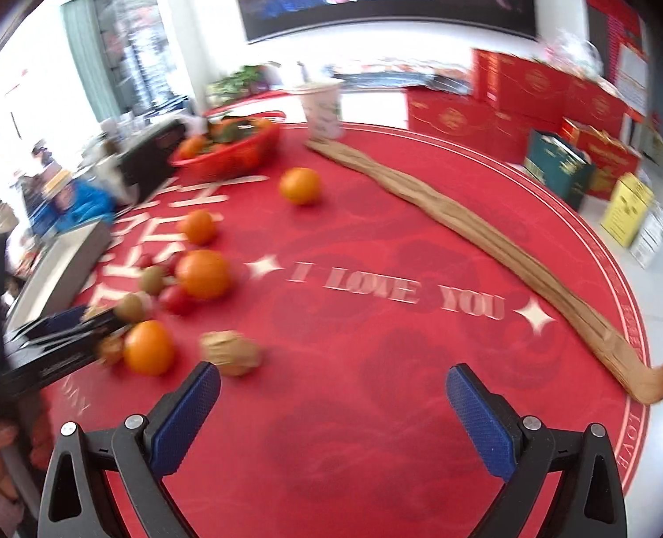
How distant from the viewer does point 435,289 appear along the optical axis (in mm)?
162

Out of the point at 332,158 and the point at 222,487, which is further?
the point at 332,158

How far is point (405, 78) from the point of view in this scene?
113.6cm

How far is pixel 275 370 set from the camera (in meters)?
0.14

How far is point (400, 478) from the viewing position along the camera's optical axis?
9.4 centimetres

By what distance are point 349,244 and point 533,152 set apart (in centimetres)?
117.8

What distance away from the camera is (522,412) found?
0.328ft

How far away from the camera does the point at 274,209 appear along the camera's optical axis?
0.25 meters

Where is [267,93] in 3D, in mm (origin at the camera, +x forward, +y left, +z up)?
(1575, 439, 1232)

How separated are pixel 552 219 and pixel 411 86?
1356 millimetres

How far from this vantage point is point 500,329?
0.14 metres

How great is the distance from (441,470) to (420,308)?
94 millimetres

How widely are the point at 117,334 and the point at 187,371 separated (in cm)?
8.3

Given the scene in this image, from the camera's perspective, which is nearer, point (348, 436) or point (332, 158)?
point (348, 436)

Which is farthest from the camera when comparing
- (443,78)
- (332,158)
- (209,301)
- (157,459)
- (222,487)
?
(443,78)

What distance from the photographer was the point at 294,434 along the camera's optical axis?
0.381ft

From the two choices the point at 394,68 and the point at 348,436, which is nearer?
the point at 348,436

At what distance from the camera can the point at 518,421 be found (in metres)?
0.06

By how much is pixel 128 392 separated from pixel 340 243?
0.20 m

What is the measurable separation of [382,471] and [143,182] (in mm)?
469

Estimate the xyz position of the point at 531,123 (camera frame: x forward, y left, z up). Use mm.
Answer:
(869, -920, 695)

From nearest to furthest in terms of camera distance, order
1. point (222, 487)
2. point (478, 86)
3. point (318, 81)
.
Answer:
1. point (222, 487)
2. point (318, 81)
3. point (478, 86)

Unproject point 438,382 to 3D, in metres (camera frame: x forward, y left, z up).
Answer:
(0.123, -0.055, -0.058)
